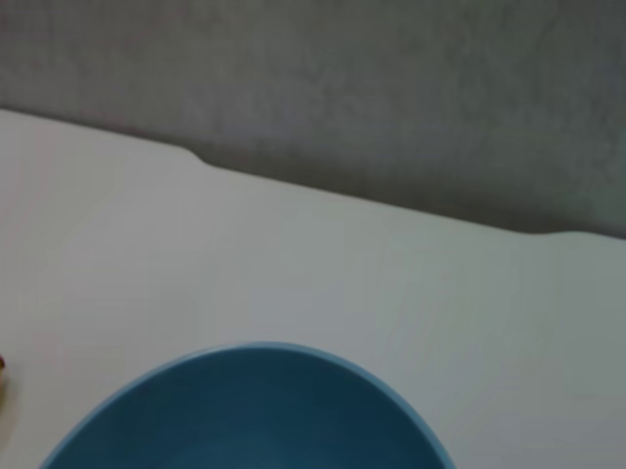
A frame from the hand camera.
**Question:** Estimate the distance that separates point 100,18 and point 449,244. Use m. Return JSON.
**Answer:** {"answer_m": 0.437}

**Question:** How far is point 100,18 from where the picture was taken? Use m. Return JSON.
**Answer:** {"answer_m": 0.635}

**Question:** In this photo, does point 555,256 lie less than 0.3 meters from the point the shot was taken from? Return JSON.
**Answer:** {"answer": false}

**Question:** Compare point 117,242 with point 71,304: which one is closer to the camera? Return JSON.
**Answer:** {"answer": "point 71,304"}

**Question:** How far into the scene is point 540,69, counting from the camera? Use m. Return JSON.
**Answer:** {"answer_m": 0.468}

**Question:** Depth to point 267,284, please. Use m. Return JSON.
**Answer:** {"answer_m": 0.463}

